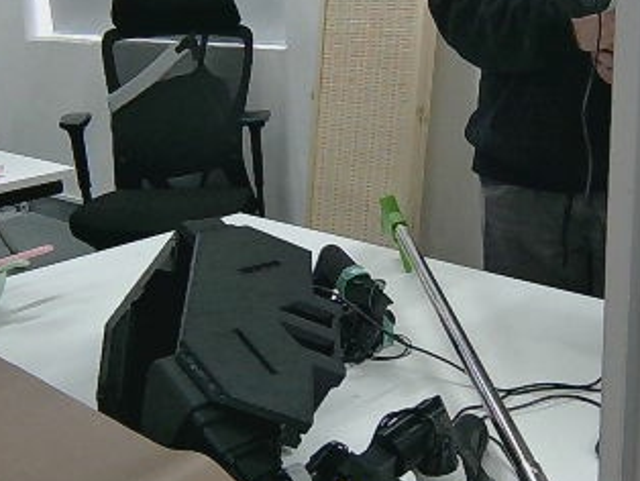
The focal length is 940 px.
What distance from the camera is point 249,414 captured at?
2.517 feet

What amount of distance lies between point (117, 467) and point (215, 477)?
0.266 ft

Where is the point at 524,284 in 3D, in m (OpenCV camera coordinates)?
(0.280, 0.060, 1.276)

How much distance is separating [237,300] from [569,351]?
423 mm

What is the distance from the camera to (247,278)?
0.88 metres

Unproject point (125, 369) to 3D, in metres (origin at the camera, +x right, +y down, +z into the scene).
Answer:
(-0.166, 0.111, 0.816)

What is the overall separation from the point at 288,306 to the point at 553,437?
0.913 feet

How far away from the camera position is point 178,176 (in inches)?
129.19

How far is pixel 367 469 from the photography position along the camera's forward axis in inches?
25.39

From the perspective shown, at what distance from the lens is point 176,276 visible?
961 mm

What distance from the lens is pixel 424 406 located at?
685mm

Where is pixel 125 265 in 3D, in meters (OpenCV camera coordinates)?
(-0.297, 0.039, 1.459)

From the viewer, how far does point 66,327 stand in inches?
48.24

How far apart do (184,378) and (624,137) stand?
49.4 cm

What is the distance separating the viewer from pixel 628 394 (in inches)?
14.05

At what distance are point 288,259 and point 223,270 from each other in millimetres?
89

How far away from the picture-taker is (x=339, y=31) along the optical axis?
2808 mm
